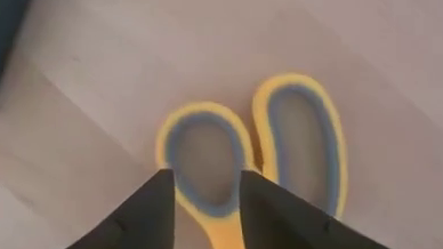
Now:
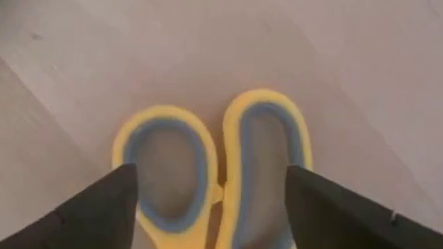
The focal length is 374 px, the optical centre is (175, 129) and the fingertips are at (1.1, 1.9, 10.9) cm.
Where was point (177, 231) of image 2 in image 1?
[223, 215]
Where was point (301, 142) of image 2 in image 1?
[330, 117]
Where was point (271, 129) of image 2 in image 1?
[299, 107]
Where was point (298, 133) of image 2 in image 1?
[325, 109]
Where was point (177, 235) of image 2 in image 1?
[224, 219]
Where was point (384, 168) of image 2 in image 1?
[418, 129]
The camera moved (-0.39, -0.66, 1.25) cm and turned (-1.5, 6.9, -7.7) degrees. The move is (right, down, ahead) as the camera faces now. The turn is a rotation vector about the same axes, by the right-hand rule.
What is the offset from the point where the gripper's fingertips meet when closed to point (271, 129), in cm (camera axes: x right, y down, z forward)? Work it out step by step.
Match in image 1: (299, 107)
Lens distortion: small
Corrected for the turn = (299, 107) rotated by (1.5, -6.9, 7.7) degrees = (253, 111)
Shift in x = 253 - 271 = -18 px
Pixels from centre = 253 - 175 = 78 px
Depth = (focal length * move right - pixels from centre * move ahead) / shift = (374 * (-0.39) - 78 * 1.25) / (-18) = (-145.86 - 97.5) / (-18) = -243.36 / (-18) = 13.5 cm
Right of the camera = (x - centre x) * depth / focal length = (271 - 175) * 13.5 / 374 = 3.5 cm
Down from the camera = (y - centre y) * depth / focal length = (129 - 129) * 13.5 / 374 = 0.0 cm
From the fingertips = (right, down, depth) - fingertips = (3.5, 0.0, 13.5) - (1.1, 1.9, 10.9) = (2.4, -1.9, 2.6) cm
If I closed now, would that point be between the fingertips? no
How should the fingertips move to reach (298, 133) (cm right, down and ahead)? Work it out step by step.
Match in image 1: (325, 109)
Lens distortion: small
Corrected for the turn = (325, 109) rotated by (1.5, -6.9, 7.7) degrees = (277, 117)
Shift in x = 277 - 298 = -21 px
Pixels from centre = 277 - 175 = 102 px
Depth = (focal length * move right - pixels from centre * move ahead) / shift = (374 * (-0.39) - 102 * 1.25) / (-21) = (-145.86 - 127.5) / (-21) = -273.36 / (-21) = 13.0 cm
Right of the camera = (x - centre x) * depth / focal length = (298 - 175) * 13.0 / 374 = 4.3 cm
Down from the camera = (y - centre y) * depth / focal length = (133 - 129) * 13.0 / 374 = 0.1 cm
From the fingertips = (right, down, depth) - fingertips = (4.3, 0.1, 13.0) - (1.1, 1.9, 10.9) = (3.2, -1.8, 2.1) cm
If I closed now, would that point be between the fingertips? no
